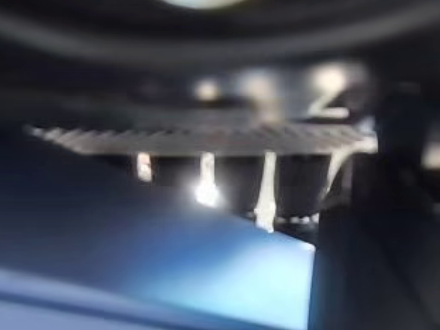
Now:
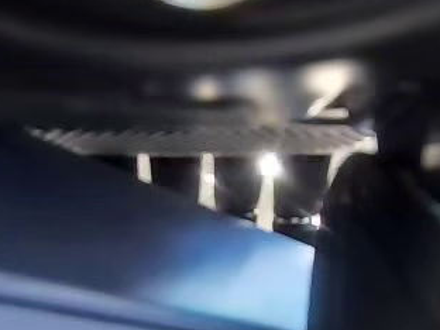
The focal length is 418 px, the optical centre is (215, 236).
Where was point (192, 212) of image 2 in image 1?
on the gripper
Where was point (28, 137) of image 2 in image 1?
on the gripper
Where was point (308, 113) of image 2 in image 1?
on the gripper
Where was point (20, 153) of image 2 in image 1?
on the gripper
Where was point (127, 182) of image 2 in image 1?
on the gripper
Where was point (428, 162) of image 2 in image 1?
on the gripper
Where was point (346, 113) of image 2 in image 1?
on the gripper
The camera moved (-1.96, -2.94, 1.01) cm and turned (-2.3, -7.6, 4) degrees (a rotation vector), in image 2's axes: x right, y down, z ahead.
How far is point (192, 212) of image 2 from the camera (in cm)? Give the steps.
Same point in image 1: it moves with the camera, so can't triangulate
Estimated depth ≈ 8.2 cm
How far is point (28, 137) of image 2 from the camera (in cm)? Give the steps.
Same point in image 1: it moves with the camera, so can't triangulate
Estimated depth ≈ 7.0 cm
